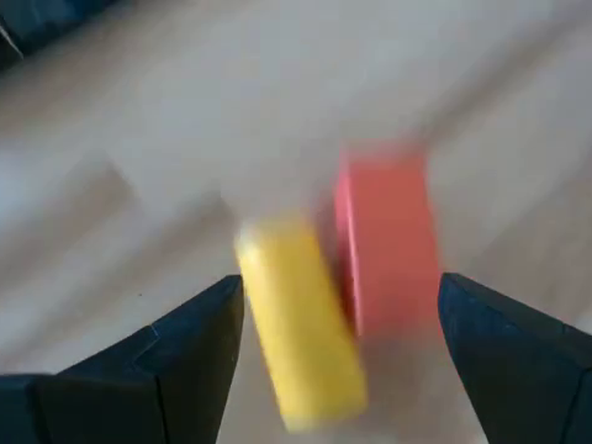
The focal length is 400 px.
Operator: I'd like to know which is nearer the camera: the spot at pixel (271, 67) or the spot at pixel (386, 212).
Robot: The spot at pixel (386, 212) is closest.
Operator: Give the depth of the spot at pixel (387, 73) relative to the camera.
Robot: About 7.6 in.
Operator: Tell me how far it is between the spot at pixel (387, 73) and the spot at pixel (62, 88).
Robot: Looks like 6.0 in.
Operator: The spot at pixel (68, 191) is how far from the camera?
Robot: Around 6.7 in.
